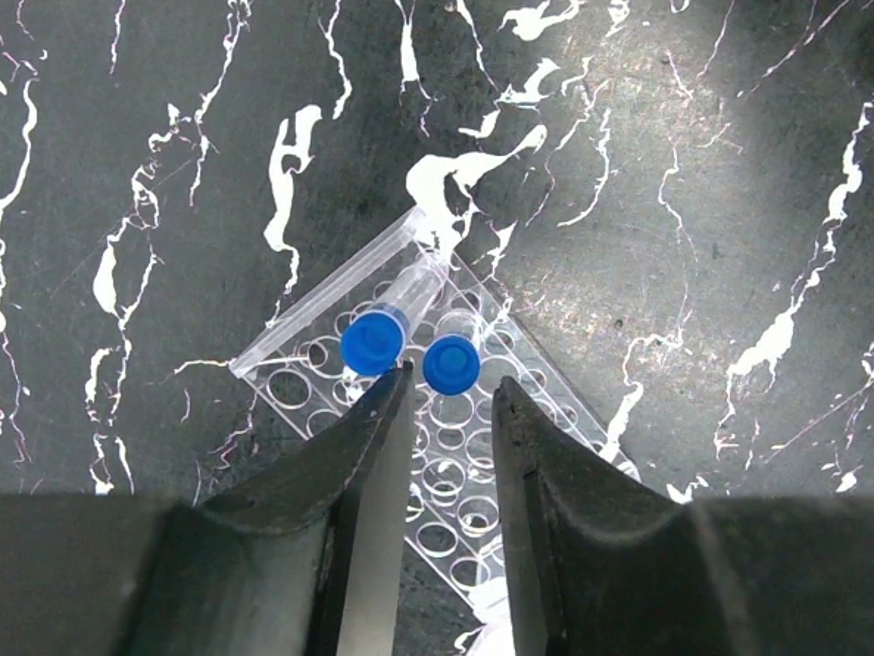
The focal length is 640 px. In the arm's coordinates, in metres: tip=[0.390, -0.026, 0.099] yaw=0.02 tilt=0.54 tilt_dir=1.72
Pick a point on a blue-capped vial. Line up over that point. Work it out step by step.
Blue-capped vial: at (450, 358)
Going straight down, the gripper lands at: (449, 384)
Gap right in the image ≈ 0.000 m
Gap up in the image ≈ 0.009 m
Image right, in the arm's axes = (cos(yaw), sin(yaw)) = (cos(0.02), sin(0.02)) = (1.000, 0.020)
Image up, in the arm's axes = (-sin(yaw), cos(yaw)) = (-0.020, 1.000)
Move = gap right × image right + gap up × image up = 0.000 × (1.000, 0.020) + 0.009 × (-0.020, 1.000) = (0.000, 0.009) m
New position = tip + move = (0.390, -0.026) + (0.000, 0.009) = (0.390, -0.017) m
Length of the move = √(0.000² + 0.009²) = 0.009 m
Lined up before the move (within 0.02 m)? 0.009 < 0.02, so yes
